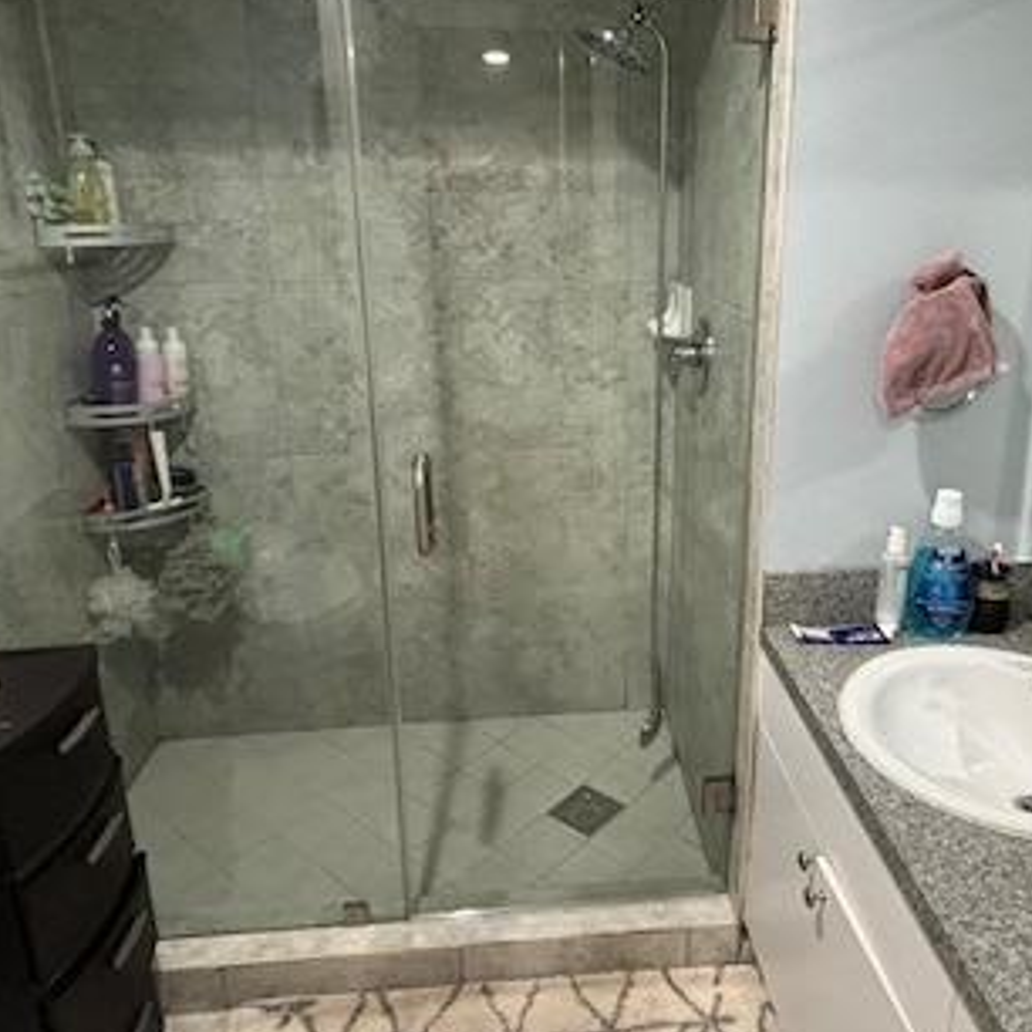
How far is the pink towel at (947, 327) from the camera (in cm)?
139.4
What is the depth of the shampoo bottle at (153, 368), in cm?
205.7
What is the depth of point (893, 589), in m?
1.50
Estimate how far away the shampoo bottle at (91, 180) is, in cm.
195.8
